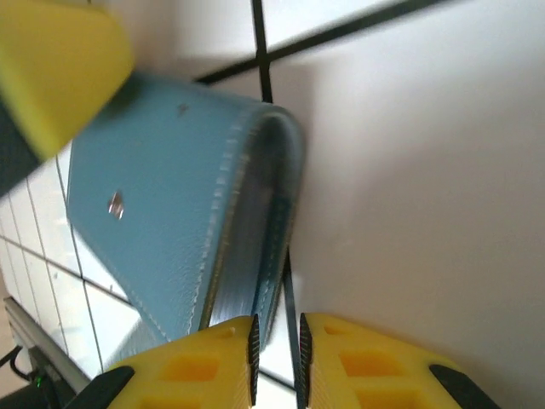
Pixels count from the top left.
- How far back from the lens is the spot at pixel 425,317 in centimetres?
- around 7.3 centimetres
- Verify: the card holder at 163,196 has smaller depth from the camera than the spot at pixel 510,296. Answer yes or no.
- no
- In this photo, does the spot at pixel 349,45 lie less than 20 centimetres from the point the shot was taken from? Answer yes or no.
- yes
